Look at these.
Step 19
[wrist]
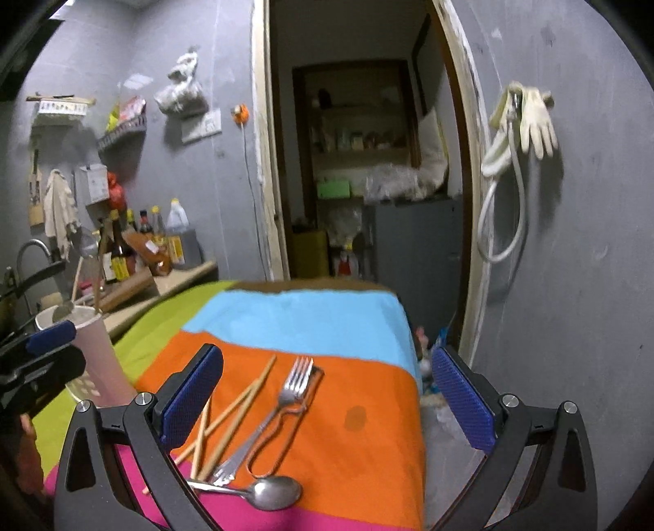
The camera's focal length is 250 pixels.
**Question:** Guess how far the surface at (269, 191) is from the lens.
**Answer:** 77.4 centimetres

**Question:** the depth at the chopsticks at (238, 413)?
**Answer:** 22.2 centimetres

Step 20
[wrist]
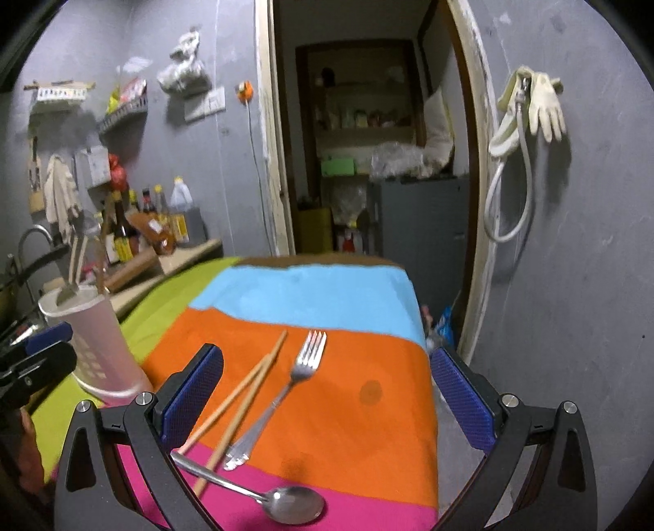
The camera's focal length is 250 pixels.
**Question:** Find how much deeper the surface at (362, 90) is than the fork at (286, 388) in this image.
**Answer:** 137.6 centimetres

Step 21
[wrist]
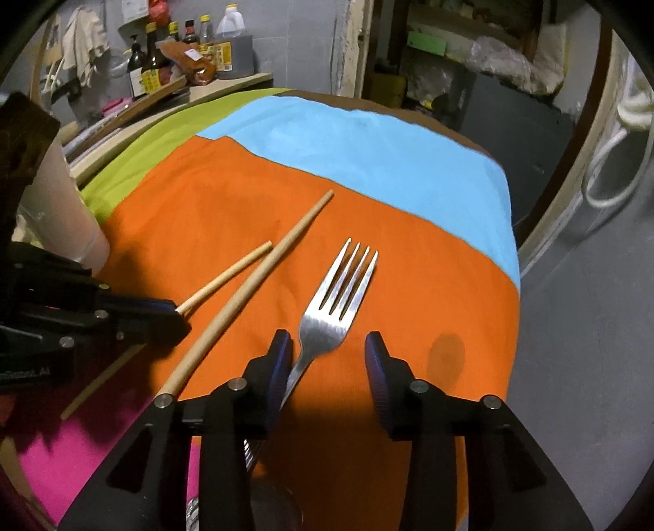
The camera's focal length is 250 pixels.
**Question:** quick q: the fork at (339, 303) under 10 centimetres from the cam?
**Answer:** No

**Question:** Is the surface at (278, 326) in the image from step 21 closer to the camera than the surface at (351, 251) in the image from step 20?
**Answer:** Yes

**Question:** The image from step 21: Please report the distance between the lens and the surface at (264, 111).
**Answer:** 26.1 centimetres

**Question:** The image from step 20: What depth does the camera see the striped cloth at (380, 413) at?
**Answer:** 19.4 centimetres

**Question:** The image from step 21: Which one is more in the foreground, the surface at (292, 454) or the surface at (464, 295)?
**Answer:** The surface at (292, 454)

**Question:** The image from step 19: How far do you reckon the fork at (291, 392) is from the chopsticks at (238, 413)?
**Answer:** 6.4 centimetres

